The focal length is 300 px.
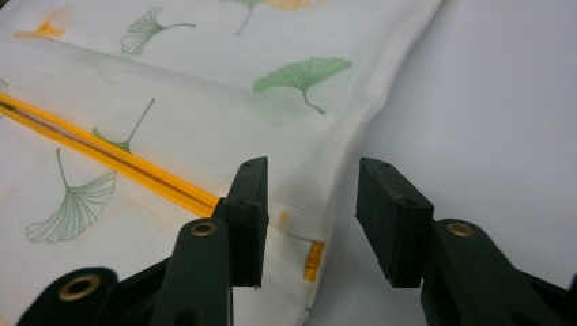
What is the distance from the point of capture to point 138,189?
15.9cm

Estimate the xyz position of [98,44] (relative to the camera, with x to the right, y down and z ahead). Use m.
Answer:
(-0.155, -0.098, 0.240)

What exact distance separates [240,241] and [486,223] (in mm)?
99

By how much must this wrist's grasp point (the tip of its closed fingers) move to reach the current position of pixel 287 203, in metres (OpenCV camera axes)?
(-0.009, 0.008, 0.007)

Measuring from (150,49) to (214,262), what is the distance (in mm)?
213

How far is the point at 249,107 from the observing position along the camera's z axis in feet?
0.554

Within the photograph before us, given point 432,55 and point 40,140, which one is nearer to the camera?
point 432,55

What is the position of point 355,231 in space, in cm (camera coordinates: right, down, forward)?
(2.6, 2.6, 11.2)

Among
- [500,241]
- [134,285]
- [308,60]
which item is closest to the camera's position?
[134,285]

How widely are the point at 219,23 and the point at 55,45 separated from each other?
6.09 inches

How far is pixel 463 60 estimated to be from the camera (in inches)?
6.09

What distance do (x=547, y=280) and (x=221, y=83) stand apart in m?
0.181

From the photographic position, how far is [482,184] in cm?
12.2

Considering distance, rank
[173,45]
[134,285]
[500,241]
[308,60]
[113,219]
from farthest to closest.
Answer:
[173,45]
[308,60]
[113,219]
[500,241]
[134,285]

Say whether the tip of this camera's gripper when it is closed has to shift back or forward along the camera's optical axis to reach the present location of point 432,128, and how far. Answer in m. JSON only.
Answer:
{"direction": "forward", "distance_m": 0.027}

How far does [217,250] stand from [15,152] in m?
0.216

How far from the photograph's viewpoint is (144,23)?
0.240 metres

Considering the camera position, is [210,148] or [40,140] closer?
[210,148]

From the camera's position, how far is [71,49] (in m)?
0.244

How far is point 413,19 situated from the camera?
0.577 feet

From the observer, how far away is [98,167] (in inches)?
6.80

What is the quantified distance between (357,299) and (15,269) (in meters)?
0.172

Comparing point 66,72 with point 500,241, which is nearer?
point 500,241

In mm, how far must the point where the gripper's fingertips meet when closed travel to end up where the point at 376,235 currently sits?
35

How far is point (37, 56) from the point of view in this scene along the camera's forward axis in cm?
25.1

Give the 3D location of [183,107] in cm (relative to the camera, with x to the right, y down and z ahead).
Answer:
(-6.3, -3.4, 17.9)

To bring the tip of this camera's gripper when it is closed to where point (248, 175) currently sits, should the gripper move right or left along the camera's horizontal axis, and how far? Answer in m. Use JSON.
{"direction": "left", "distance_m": 0.021}
